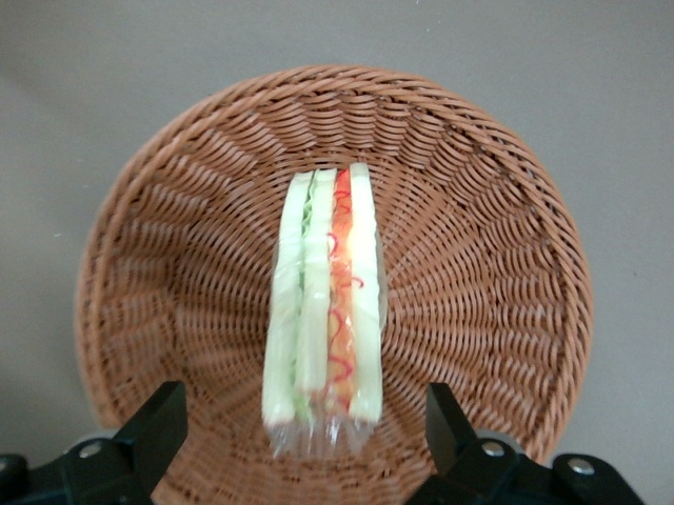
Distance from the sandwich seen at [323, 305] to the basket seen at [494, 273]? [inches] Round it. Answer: roughly 6 in
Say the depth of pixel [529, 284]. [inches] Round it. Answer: roughly 10 in
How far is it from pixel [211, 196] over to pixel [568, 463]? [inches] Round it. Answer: roughly 9 in
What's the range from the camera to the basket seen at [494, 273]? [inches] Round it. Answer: roughly 11 in
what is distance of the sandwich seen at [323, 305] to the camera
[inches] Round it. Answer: roughly 7 in
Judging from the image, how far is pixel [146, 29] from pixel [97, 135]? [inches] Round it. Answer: roughly 3 in
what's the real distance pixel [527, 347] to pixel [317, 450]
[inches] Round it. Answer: roughly 6 in
